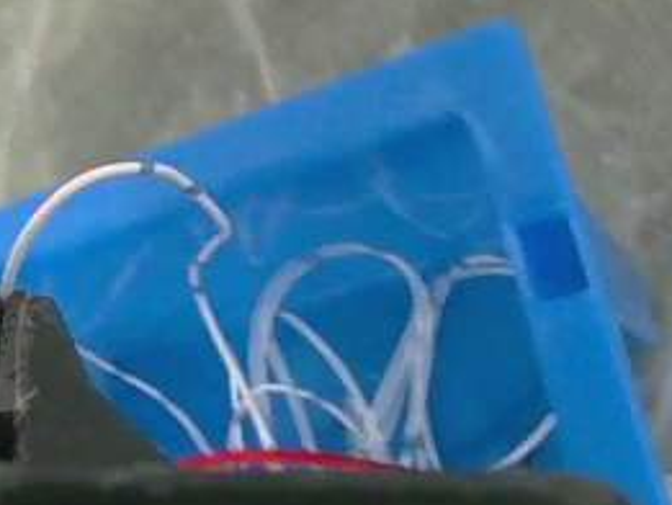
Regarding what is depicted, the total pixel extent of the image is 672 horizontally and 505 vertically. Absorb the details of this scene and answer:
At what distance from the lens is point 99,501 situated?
33 mm

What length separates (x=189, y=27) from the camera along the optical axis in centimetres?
32.0

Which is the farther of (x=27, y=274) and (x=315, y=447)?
(x=315, y=447)

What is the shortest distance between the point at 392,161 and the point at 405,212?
1.37 inches

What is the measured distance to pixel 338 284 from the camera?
0.28 meters

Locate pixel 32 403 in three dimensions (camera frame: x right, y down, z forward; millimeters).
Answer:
(-27, 14, 98)

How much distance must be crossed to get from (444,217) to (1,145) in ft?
0.53

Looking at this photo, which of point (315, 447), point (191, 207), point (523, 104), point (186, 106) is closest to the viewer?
point (523, 104)

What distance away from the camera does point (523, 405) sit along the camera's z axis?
0.891ft

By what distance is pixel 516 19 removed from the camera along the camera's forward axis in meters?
0.29

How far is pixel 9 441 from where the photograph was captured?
0.297 ft

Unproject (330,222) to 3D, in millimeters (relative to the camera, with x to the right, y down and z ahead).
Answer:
(-2, -6, 223)

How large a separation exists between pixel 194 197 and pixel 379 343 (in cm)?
10.1

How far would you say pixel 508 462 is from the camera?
0.881 feet

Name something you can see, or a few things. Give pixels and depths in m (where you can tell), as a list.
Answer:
- white cable (99, 173)
- bin (462, 122): 0.178 m

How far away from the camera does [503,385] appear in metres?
0.27
